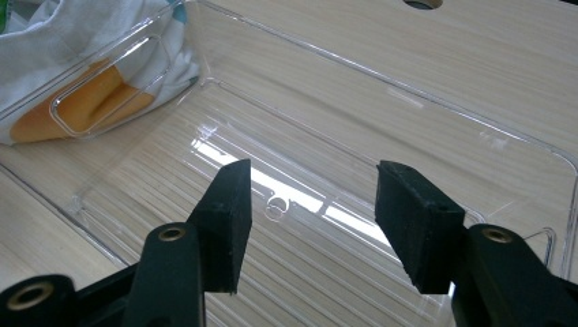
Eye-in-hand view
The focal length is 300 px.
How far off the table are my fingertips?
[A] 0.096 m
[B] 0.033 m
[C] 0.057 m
[A] 0.096 m
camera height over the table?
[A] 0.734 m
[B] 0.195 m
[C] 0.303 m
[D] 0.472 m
[B] 0.195 m
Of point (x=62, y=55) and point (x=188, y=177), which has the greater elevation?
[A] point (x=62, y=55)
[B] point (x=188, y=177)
[A] point (x=62, y=55)
